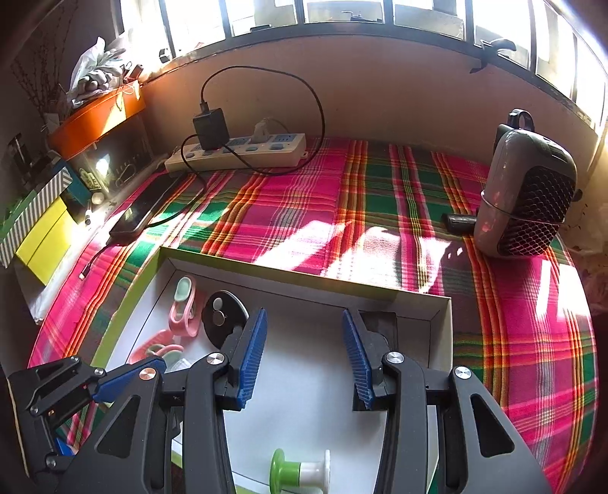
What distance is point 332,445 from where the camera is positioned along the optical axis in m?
0.110

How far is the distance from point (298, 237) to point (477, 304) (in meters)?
0.180

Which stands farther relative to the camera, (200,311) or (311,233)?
(311,233)

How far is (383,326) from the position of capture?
13.6cm

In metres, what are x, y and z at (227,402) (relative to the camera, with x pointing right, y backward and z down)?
(-0.025, -0.064, 0.049)

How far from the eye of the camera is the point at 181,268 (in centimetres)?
20.6

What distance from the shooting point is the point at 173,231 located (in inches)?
10.14

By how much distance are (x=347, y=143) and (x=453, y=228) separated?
0.237 m

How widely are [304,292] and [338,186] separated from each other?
166 millimetres

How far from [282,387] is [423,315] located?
0.111 meters

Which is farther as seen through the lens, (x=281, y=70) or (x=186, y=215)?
(x=281, y=70)

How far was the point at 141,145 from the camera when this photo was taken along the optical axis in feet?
1.341

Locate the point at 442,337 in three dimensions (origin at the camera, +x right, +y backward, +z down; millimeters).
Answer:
(92, -127, 54)

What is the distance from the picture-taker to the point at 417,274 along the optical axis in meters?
0.187

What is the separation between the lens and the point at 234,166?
0.336m

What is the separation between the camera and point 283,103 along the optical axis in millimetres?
355

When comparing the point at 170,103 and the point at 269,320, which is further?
the point at 170,103

